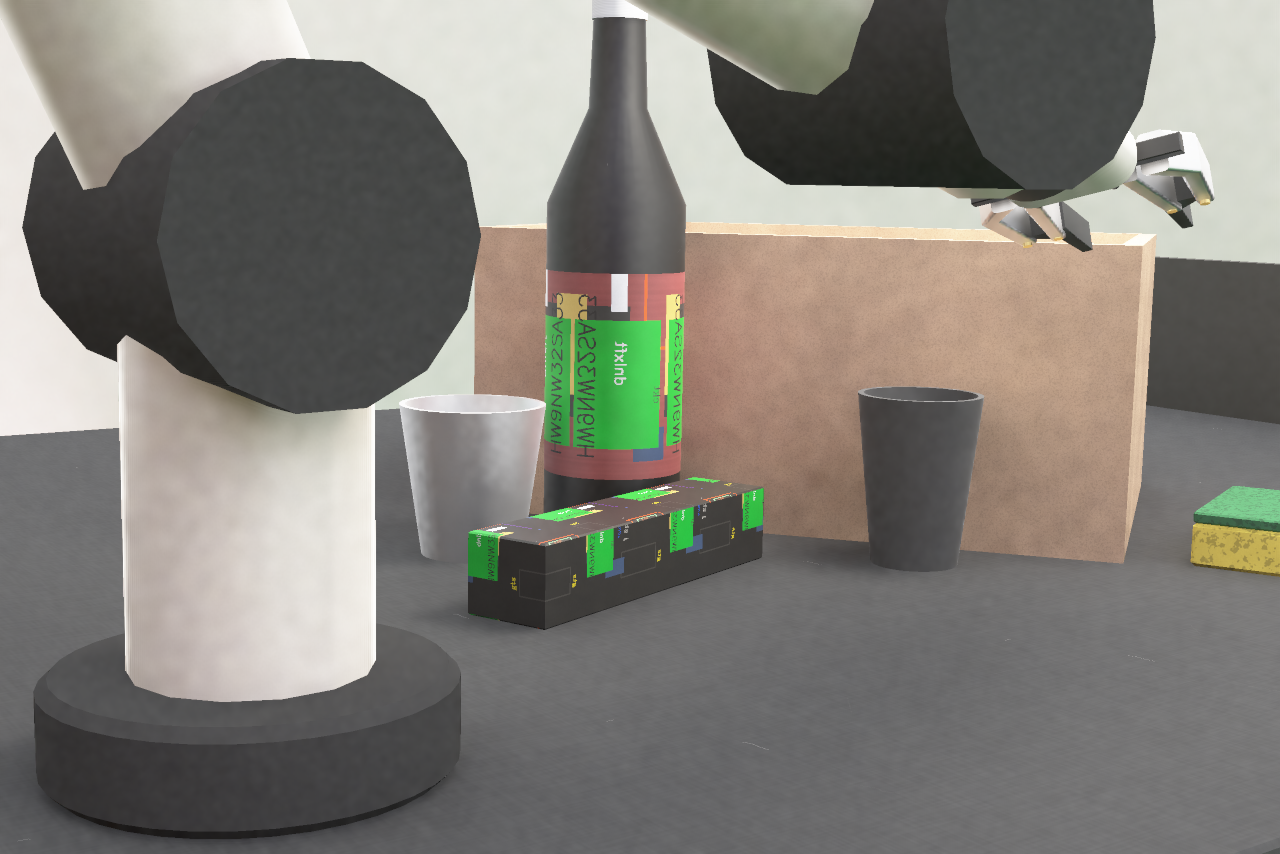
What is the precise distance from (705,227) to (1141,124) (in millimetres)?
2510

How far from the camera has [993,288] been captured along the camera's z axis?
914 millimetres

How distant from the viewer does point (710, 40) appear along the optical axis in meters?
0.57

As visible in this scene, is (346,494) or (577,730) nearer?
(346,494)

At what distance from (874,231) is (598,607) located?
19.14 inches

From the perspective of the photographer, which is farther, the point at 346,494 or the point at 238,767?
the point at 346,494

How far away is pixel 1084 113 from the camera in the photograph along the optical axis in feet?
1.86

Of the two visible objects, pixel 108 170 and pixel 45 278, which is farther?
pixel 45 278

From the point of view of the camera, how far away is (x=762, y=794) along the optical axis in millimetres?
557

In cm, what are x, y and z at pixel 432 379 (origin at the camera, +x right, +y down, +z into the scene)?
(-56.2, -12.9, 459.0)

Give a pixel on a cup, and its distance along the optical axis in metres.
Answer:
[469,465], 0.868 metres

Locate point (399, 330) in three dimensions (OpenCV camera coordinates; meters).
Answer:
(-0.074, -0.030, 0.523)

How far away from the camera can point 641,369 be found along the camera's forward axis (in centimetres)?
90.2

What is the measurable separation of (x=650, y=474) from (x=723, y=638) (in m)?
0.18

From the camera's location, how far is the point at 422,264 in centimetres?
52.5

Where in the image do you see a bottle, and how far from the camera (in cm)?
(614, 287), 89.3 cm

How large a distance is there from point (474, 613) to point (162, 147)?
1.122 ft

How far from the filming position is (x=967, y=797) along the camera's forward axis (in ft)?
1.83

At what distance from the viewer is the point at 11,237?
18.036 feet
